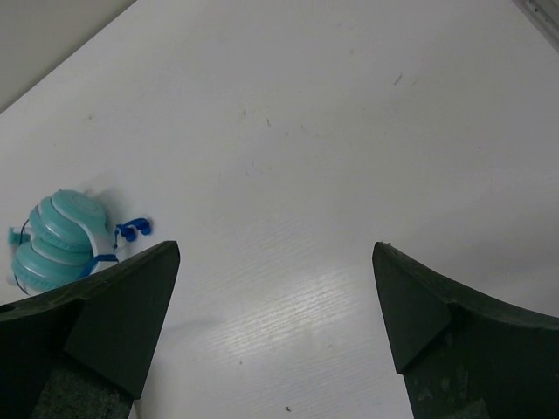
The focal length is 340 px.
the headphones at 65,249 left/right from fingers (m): left 0.266
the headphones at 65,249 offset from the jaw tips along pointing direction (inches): 5.7
